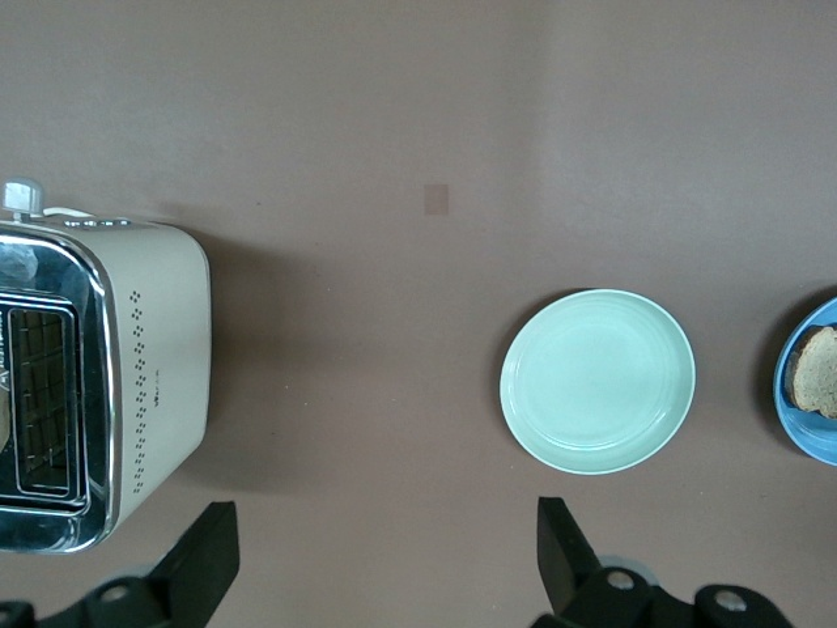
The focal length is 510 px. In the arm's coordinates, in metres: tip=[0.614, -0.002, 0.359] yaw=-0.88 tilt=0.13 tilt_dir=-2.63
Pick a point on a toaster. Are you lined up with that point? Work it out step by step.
Toaster: at (106, 343)
Where the gripper would land: (420, 302)
Offset right in the picture ≈ -0.214 m
Offset up in the picture ≈ 0.008 m (measured in the arm's xy plane; from this camera angle, the point appears below the landing spot)
Picture right, in the arm's axes = (cos(yaw), sin(yaw)) = (cos(-0.88), sin(-0.88)) = (0.637, -0.771)
Picture up, in the arm's axes = (-sin(yaw), cos(yaw)) = (0.771, 0.637)
Move = offset right × picture right + offset up × picture up = -0.214 × (0.637, -0.771) + 0.008 × (0.771, 0.637) = (-0.130, 0.170) m
New position = tip + move = (0.614, -0.002) + (-0.130, 0.170) = (0.484, 0.168) m
Length of the move = √((-0.130)² + 0.170²) = 0.214 m
Lined up (within 0.02 m)? 0.214 ≥ 0.02, so no
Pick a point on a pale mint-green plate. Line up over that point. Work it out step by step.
Pale mint-green plate: at (597, 378)
Where the gripper would land: (420, 302)
Offset right in the picture ≈ 0.183 m
Offset up in the picture ≈ -0.083 m
Picture right, in the arm's axes = (cos(yaw), sin(yaw)) = (cos(-0.88), sin(-0.88)) = (0.637, -0.771)
Picture up, in the arm's axes = (-sin(yaw), cos(yaw)) = (0.771, 0.637)
Move = offset right × picture right + offset up × picture up = 0.183 × (0.637, -0.771) + (-0.083) × (0.771, 0.637) = (0.053, -0.194) m
New position = tip + move = (0.614, -0.002) + (0.053, -0.194) = (0.667, -0.196) m
Length of the move = √(0.053² + (-0.194)²) = 0.201 m
Lined up before the move (within 0.02 m)? 0.201 ≥ 0.02, so no
